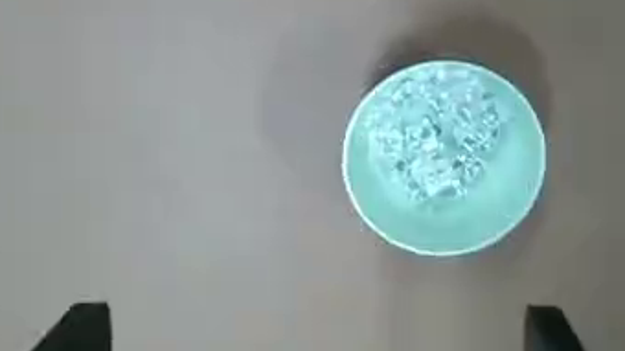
Prompt: Does the ice cubes lie left or right of the jaws?
Options: left | right
Response: right

Prompt: 30 cm forward along the gripper axis — would that still leave it short of the ice cubes?
Options: Yes | No
Response: Yes

